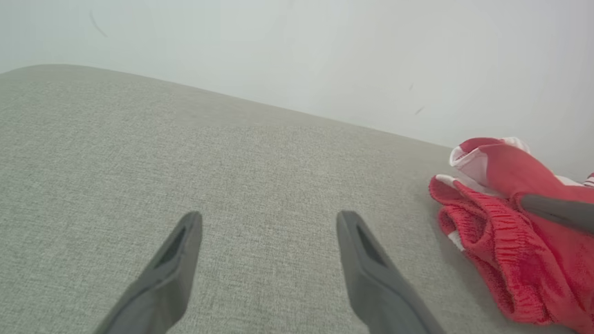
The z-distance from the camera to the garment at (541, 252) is 21 cm.
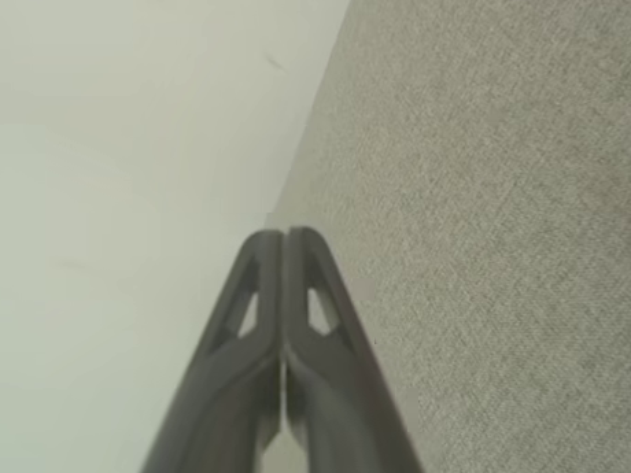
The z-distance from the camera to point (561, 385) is 19 cm.
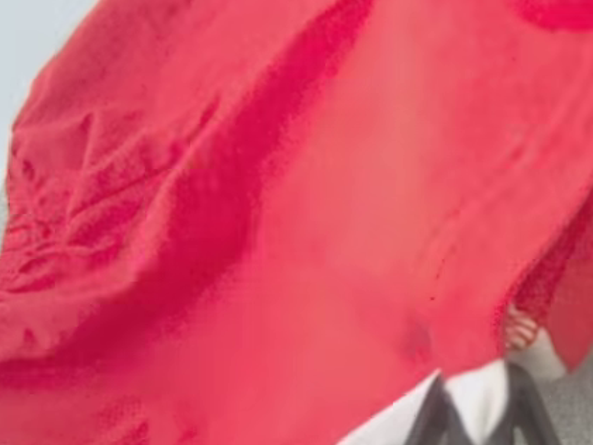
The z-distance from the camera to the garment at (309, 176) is 26 cm.
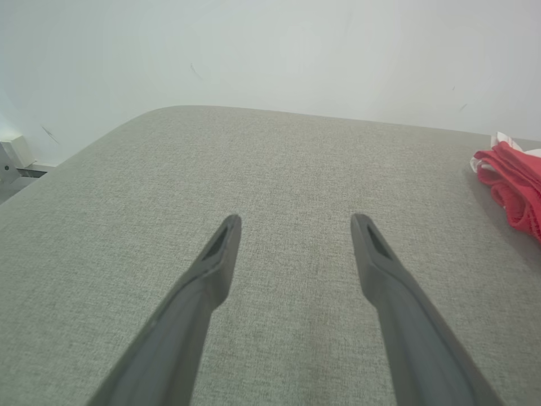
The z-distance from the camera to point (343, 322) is 17 cm.
